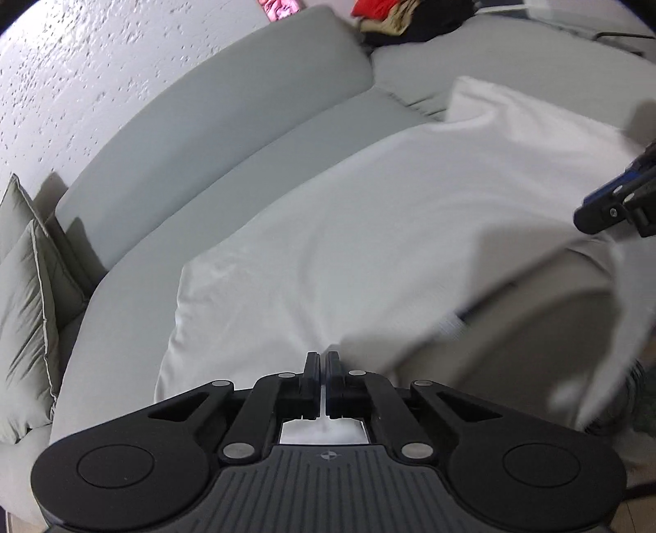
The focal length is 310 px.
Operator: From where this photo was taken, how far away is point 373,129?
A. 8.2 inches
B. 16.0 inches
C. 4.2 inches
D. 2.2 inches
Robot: B
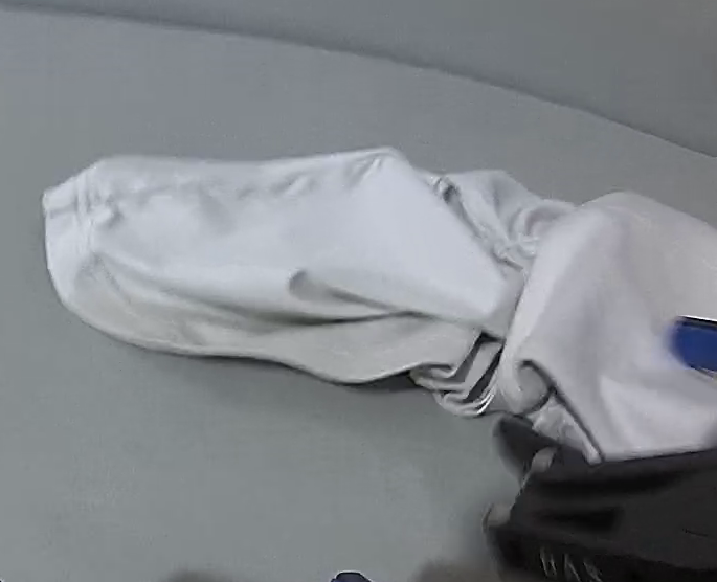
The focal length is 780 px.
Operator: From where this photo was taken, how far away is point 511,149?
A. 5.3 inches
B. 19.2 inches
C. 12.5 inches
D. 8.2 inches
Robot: B
